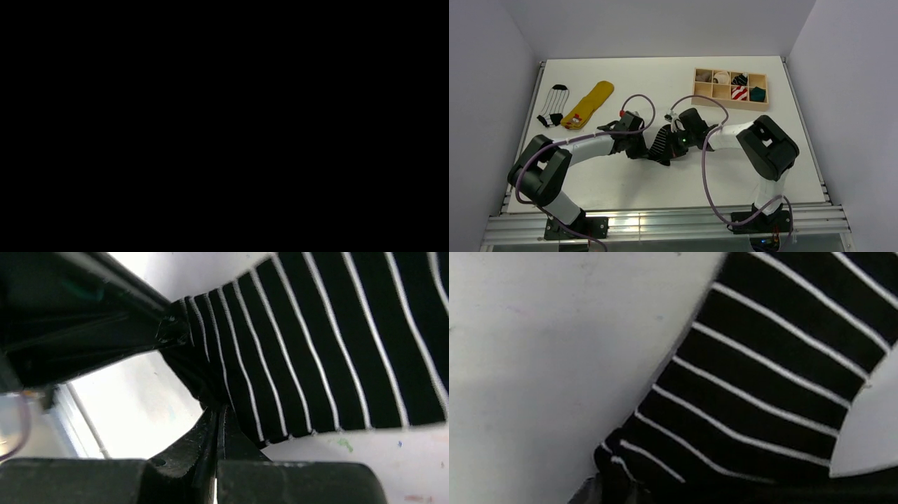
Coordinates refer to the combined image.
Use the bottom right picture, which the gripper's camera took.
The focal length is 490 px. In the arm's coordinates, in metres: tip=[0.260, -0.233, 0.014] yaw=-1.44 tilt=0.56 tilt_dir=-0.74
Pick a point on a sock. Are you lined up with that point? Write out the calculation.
Sock: pixel (800, 365)
Where the gripper would land: (615, 490)
Error right in the image ≈ 0.064 m
Error up in the image ≈ 0.030 m
Image right, in the arm's axes = (cos(yaw), sin(yaw)) = (cos(-1.44), sin(-1.44)) = (0.130, -0.991)
Image up, in the arm's axes = (-sin(yaw), cos(yaw)) = (0.991, 0.130)
Move = error right × image right + error up × image up = 0.064 × (0.130, -0.991) + 0.030 × (0.991, 0.130) = (0.038, -0.060) m
Target = tip + move = (0.260, -0.233) + (0.038, -0.060) = (0.298, -0.293) m
Length of the move = √(0.038² + (-0.060)²) = 0.071 m
Lined up (within 0.02 m)? 0.071 ≥ 0.02, so no
